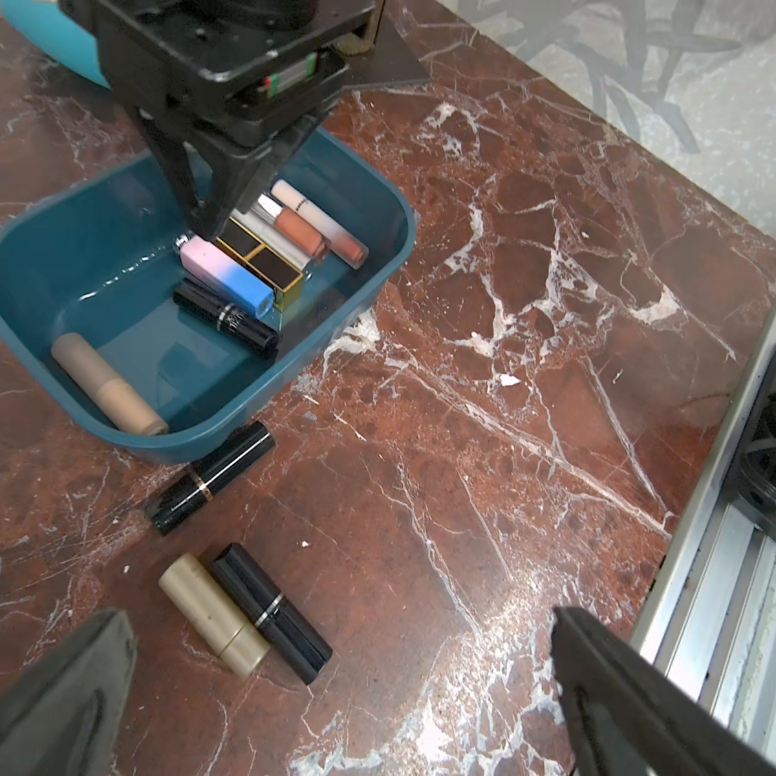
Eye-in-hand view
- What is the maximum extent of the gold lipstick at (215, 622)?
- It's 0.065 m long.
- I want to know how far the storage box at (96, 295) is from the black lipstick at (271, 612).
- It comes to 0.227 m.
